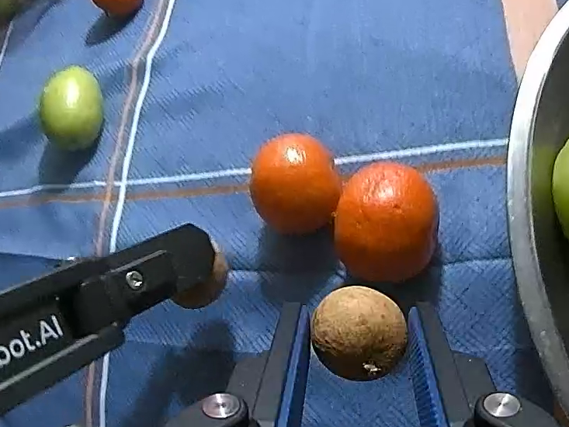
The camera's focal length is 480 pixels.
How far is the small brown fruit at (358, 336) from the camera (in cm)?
12.8
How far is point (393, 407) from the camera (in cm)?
15.6
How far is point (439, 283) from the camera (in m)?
0.166
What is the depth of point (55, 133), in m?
0.218
